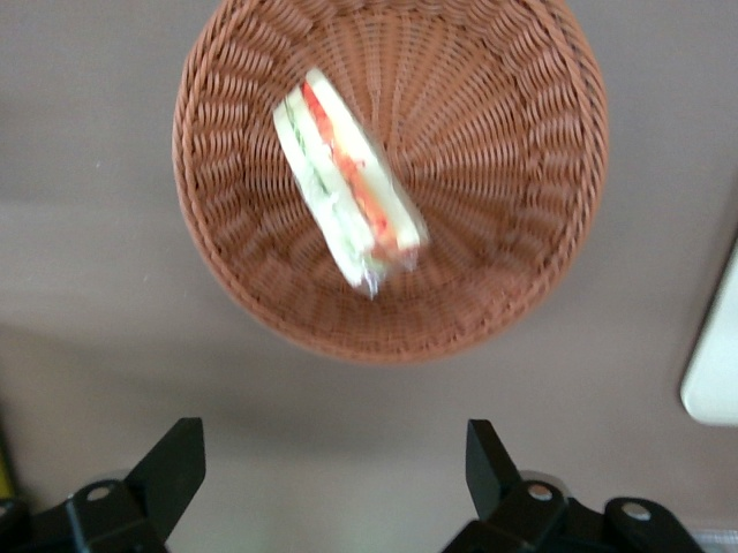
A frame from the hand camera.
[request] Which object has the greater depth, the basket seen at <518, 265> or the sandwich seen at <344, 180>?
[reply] basket
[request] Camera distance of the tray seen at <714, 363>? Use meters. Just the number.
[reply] 0.415
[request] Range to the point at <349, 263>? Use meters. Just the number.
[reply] 0.252
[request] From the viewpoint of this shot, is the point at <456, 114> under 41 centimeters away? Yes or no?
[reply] Yes.
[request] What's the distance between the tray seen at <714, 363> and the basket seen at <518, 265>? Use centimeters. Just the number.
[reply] 23.5
